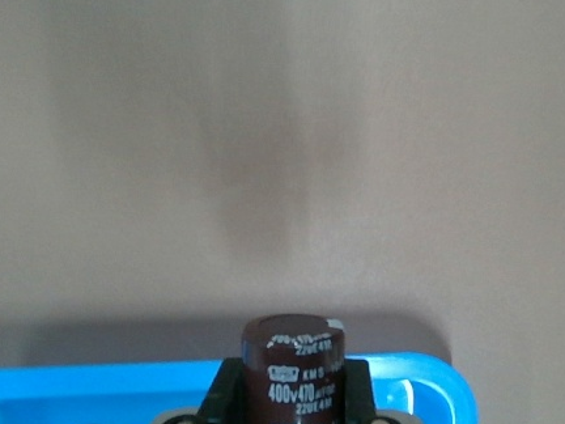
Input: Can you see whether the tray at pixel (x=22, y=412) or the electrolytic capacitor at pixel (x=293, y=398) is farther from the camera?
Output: The tray.
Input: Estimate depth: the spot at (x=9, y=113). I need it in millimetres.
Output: Around 248 millimetres.
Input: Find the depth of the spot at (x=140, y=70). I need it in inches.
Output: Around 9.6 inches.
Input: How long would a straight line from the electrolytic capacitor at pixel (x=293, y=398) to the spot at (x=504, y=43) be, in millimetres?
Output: Around 201 millimetres.
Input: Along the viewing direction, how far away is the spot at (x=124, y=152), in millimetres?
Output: Around 251 millimetres.
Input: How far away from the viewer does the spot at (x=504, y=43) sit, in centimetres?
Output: Around 24.2 centimetres.
